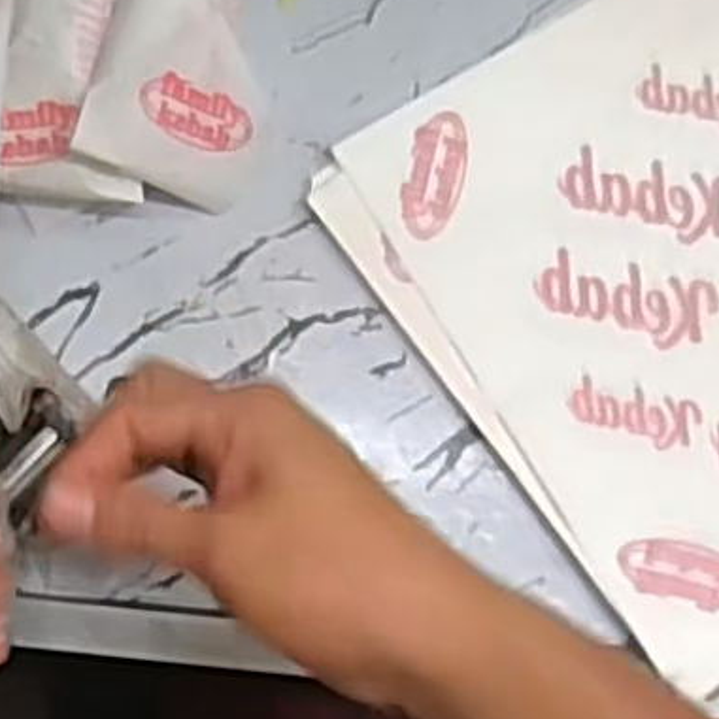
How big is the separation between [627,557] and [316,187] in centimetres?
19.2

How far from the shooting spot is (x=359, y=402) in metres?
0.529

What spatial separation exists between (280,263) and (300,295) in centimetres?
1.6

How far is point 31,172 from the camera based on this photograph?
491mm

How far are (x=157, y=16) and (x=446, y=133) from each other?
0.129 metres

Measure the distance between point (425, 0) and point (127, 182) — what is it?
0.153 meters

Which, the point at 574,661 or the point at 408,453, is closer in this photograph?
the point at 574,661

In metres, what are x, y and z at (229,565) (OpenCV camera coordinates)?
(-0.037, 0.059, 0.365)

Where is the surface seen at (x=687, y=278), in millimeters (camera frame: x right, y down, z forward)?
(130, -33, 544)

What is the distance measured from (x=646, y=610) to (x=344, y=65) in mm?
252

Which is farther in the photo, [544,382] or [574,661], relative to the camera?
[544,382]

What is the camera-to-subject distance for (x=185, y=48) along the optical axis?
1.627ft

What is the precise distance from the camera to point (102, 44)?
1.627 ft

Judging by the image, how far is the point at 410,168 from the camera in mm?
535

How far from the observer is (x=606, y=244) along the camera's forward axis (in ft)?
1.776

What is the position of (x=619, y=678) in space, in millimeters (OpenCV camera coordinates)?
(70, 87, 364)

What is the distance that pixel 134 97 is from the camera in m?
0.481

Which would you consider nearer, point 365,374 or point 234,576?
point 234,576

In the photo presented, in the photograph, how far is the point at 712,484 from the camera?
0.533 m

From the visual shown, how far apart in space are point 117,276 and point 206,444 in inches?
6.42

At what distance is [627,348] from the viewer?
539 millimetres
